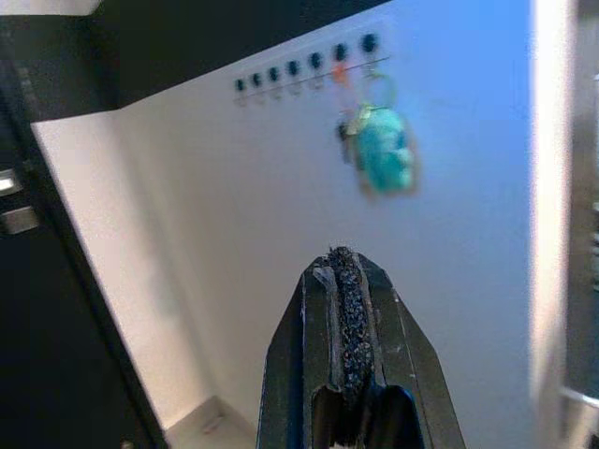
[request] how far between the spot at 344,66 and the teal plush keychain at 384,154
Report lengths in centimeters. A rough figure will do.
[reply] About 11 cm.
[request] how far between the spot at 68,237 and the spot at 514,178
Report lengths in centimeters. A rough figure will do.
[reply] About 81 cm.
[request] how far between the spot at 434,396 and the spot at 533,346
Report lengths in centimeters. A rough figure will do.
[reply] About 39 cm.
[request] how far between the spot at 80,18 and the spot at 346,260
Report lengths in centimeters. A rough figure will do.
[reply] About 100 cm.
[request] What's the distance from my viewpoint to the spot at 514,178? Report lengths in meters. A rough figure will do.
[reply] Roughly 0.34 m from the viewpoint.
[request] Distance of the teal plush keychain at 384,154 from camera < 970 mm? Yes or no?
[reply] Yes.
